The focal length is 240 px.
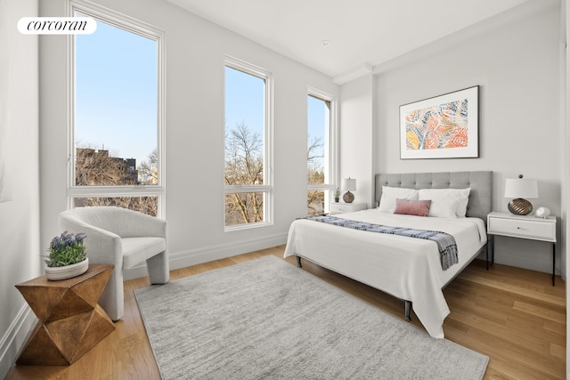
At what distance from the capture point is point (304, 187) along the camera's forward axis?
4.43m

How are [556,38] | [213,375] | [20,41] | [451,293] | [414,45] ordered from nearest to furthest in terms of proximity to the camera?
[213,375] < [20,41] < [451,293] < [556,38] < [414,45]

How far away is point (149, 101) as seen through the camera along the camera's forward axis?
2887 mm

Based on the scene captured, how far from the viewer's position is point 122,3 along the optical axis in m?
2.62

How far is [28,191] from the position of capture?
1.90 m

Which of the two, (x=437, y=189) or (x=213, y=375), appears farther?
(x=437, y=189)

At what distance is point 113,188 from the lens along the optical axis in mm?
2611

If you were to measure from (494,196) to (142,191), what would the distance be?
14.5 ft

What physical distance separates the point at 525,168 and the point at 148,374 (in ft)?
13.9

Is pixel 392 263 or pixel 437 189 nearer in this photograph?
pixel 392 263

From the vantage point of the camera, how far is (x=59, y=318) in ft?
4.83

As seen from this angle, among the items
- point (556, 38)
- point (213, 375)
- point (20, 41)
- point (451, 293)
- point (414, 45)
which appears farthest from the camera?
point (414, 45)

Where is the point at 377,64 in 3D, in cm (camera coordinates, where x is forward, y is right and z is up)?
(429, 163, 222)

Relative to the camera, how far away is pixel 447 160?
143 inches

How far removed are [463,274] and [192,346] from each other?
2.93 m

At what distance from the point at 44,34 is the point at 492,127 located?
5.08 m

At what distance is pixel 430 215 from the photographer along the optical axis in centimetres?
325

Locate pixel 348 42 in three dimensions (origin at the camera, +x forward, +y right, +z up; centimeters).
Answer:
(365, 96, 222)

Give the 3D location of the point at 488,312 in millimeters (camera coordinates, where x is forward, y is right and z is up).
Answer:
(1968, 1649, -996)

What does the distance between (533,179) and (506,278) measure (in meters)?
1.13

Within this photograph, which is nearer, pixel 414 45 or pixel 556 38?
pixel 556 38

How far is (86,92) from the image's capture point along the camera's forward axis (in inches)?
99.3

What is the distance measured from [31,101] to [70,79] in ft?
1.67
